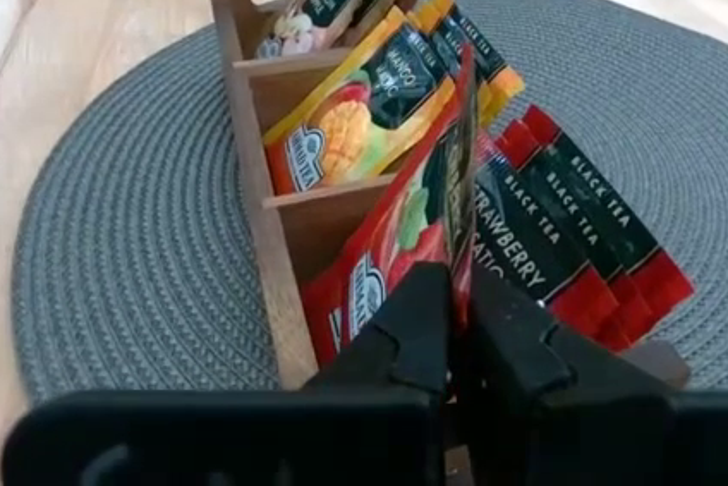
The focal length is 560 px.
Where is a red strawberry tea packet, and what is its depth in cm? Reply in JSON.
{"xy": [665, 287], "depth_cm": 13.3}
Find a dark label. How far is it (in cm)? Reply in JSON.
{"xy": [406, 67], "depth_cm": 18.5}
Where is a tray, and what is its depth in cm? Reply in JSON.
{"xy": [303, 222], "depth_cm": 15.3}
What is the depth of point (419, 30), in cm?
19.3
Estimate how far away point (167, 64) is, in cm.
30.2
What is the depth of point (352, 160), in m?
0.18
